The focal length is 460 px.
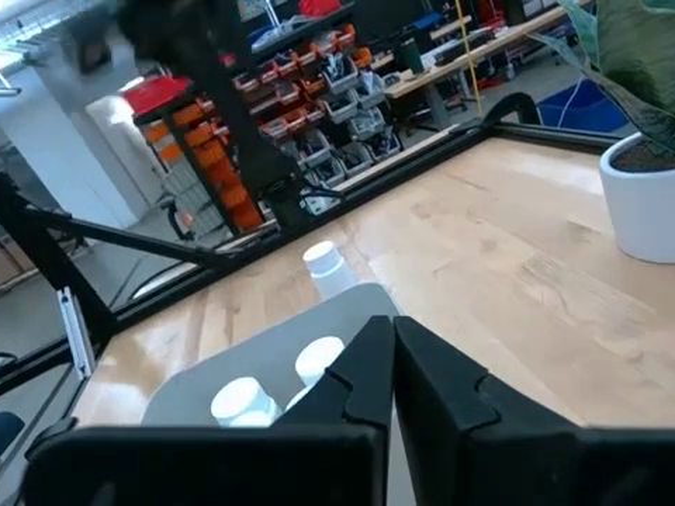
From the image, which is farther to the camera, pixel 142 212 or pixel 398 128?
pixel 142 212

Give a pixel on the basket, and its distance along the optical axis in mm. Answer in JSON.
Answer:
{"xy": [260, 359], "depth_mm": 348}

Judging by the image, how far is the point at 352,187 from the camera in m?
0.82

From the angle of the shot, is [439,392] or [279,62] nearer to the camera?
[439,392]

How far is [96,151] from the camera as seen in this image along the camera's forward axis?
16.669 feet

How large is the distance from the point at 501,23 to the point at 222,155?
1.89 m

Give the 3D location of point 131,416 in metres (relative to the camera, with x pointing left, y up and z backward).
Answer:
(0.227, -0.181, -0.501)

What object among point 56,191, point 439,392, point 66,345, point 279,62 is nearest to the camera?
point 439,392

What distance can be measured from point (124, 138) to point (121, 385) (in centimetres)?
517.0

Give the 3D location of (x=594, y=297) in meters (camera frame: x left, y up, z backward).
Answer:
(-0.194, -0.033, -0.337)

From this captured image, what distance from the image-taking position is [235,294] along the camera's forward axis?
0.68 m

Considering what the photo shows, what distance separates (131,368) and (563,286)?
53.9cm

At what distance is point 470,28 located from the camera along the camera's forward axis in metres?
2.81

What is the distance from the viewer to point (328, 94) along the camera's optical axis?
2427 mm

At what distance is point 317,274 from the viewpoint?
1.542 feet

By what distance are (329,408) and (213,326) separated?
580 mm

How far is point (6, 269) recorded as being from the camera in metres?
4.95

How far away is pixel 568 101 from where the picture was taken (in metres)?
2.85
